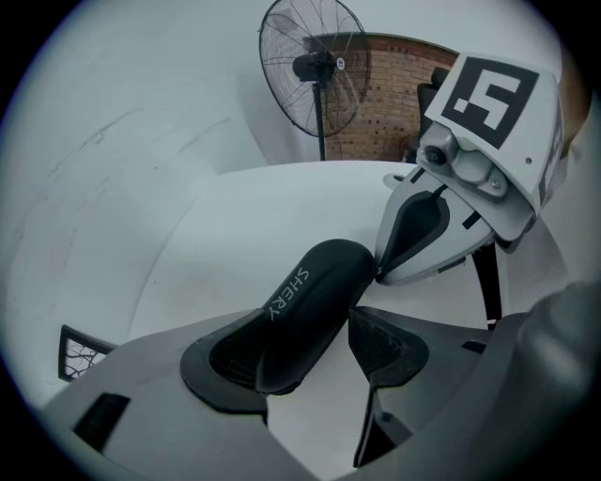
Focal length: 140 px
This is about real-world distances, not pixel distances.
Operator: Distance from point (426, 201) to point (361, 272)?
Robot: Roughly 8.5 centimeters
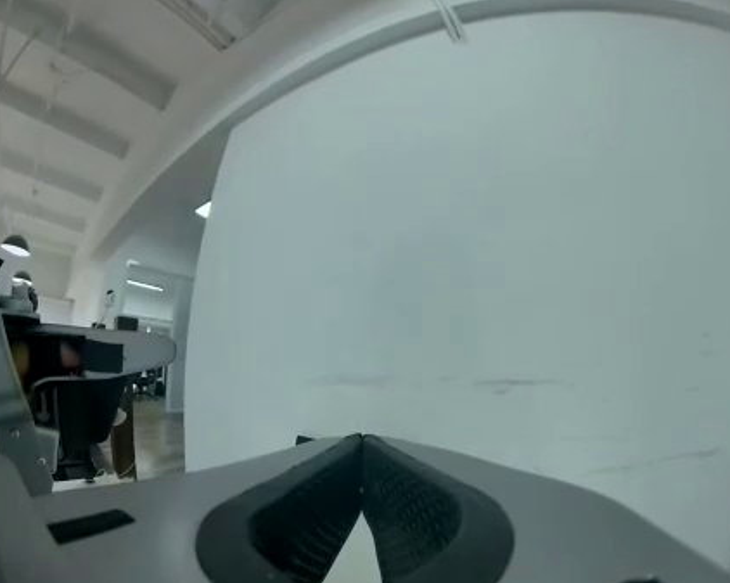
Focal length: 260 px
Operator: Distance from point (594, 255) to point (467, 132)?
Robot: Roughly 37.4 centimeters
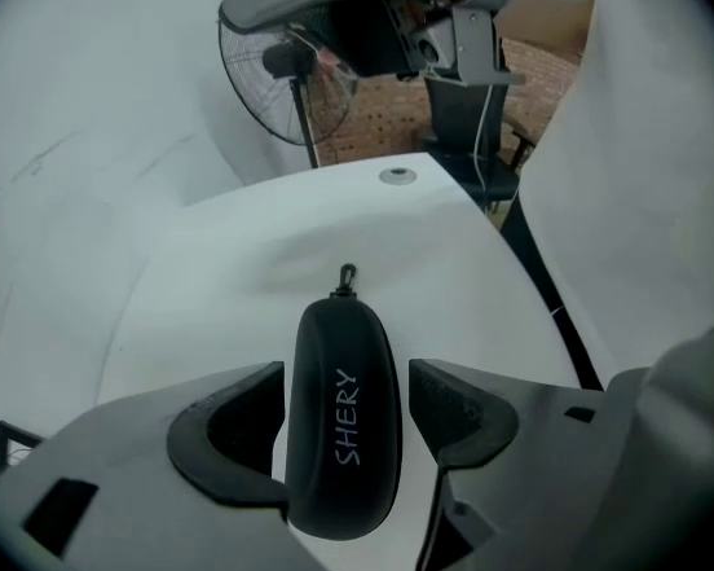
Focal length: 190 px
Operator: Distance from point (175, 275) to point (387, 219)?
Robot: Roughly 34.2 centimeters
